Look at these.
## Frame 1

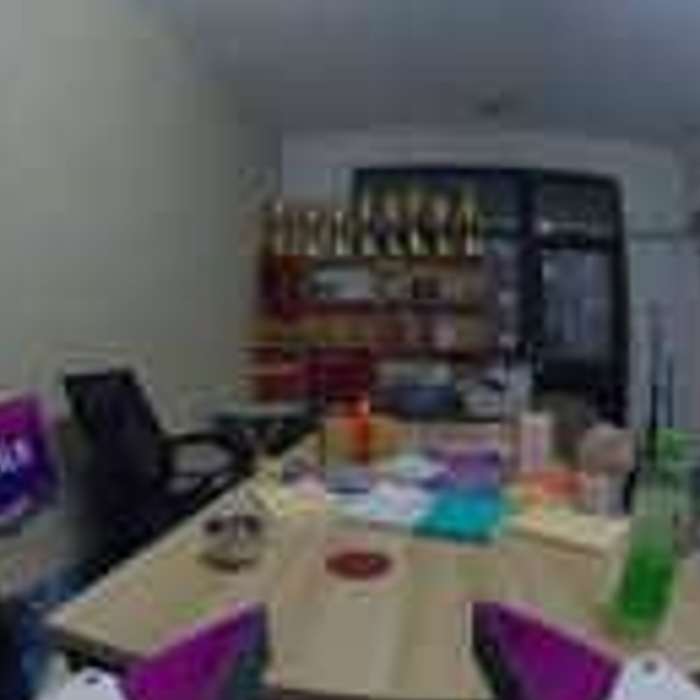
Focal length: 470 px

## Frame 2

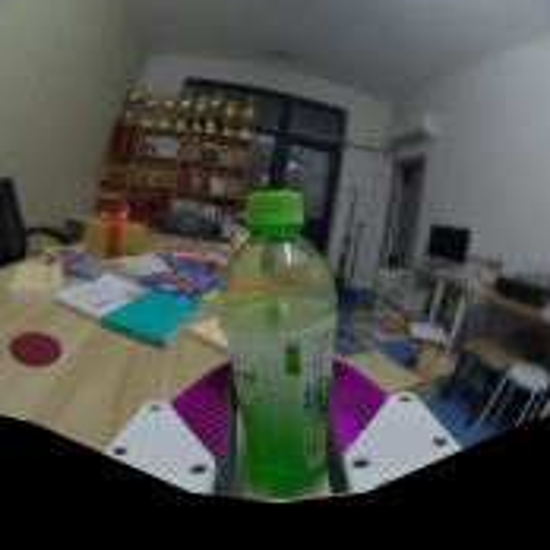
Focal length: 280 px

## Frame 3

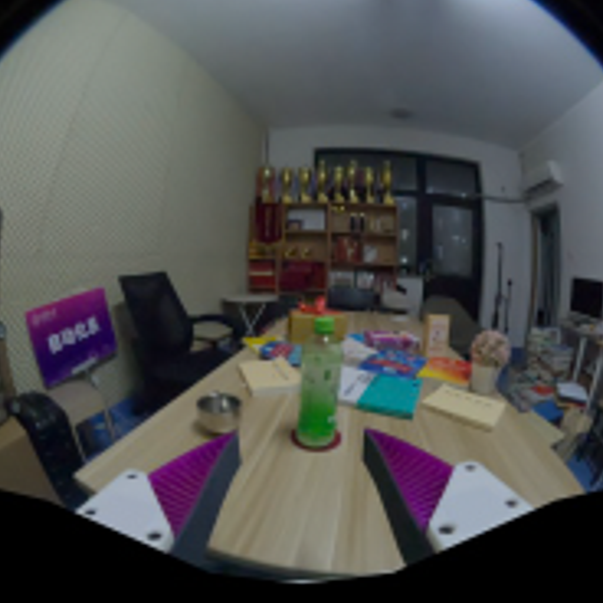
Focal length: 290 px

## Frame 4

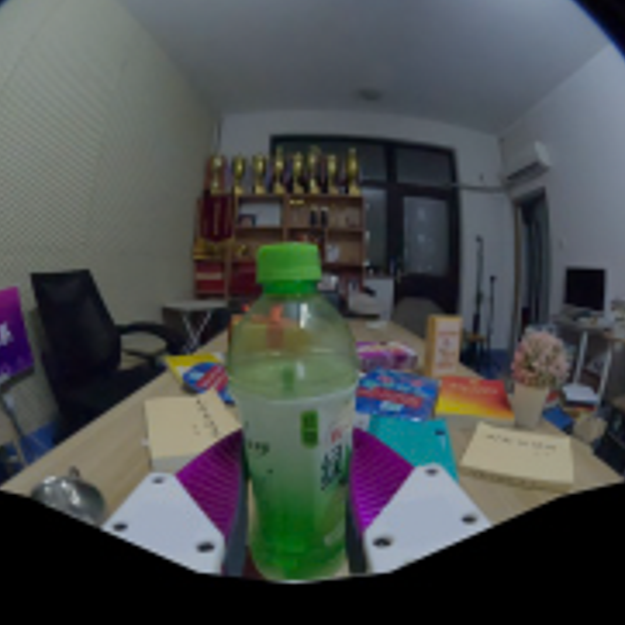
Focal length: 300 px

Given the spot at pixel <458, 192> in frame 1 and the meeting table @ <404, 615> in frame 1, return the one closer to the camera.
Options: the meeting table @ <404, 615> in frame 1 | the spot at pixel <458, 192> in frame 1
the meeting table @ <404, 615> in frame 1
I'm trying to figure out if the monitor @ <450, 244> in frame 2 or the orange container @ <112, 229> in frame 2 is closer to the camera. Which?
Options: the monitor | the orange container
the orange container
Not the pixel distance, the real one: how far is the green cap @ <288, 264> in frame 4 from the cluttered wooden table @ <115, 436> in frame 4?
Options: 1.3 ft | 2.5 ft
1.3 ft
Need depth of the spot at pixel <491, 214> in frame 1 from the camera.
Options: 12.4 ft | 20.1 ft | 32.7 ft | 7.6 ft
12.4 ft
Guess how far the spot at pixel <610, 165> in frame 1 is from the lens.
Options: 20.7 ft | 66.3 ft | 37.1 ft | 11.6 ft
11.6 ft
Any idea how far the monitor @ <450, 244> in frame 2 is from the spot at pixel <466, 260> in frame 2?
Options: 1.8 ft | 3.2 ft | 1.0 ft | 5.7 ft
1.0 ft
